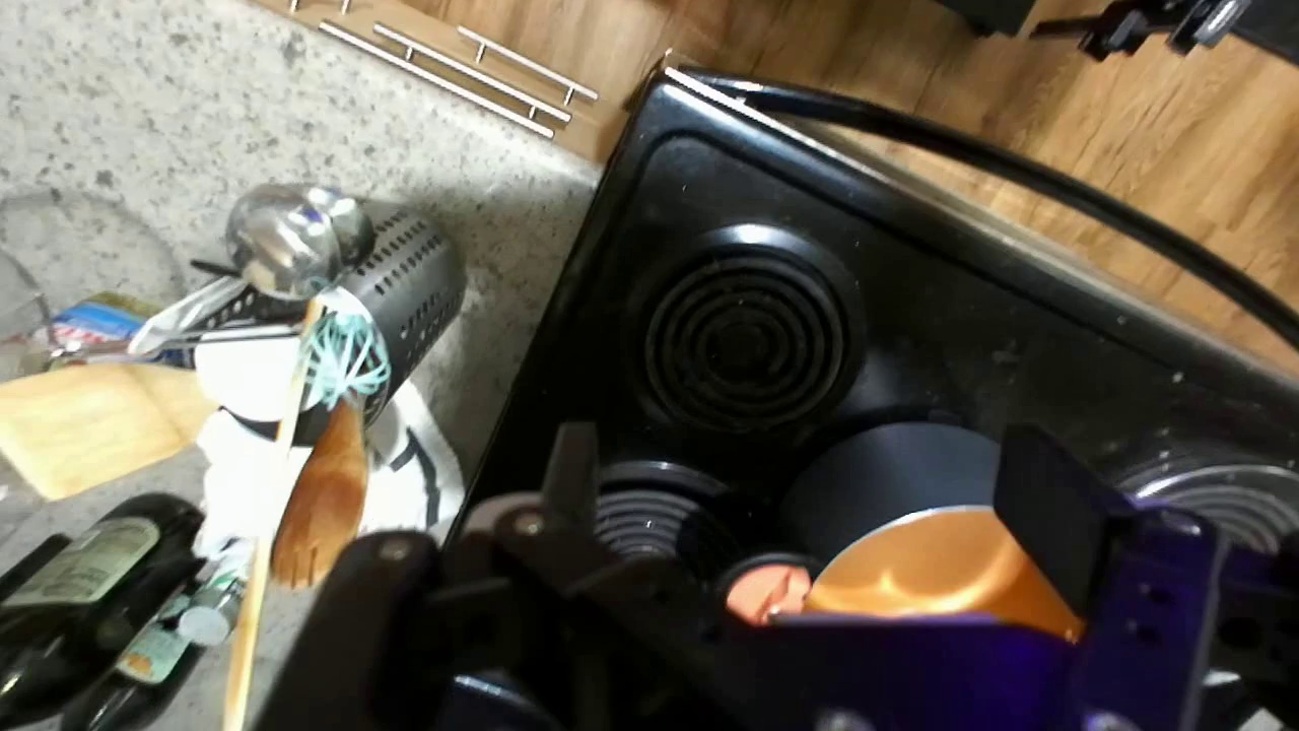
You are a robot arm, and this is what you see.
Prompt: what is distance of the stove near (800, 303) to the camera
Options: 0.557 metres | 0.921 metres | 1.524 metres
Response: 0.557 metres

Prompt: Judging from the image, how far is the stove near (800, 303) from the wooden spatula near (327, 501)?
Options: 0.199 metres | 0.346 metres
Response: 0.346 metres

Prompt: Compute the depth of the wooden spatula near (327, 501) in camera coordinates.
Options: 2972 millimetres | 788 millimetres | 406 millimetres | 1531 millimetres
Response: 406 millimetres

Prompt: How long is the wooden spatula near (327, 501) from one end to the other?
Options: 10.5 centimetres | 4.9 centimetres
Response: 10.5 centimetres

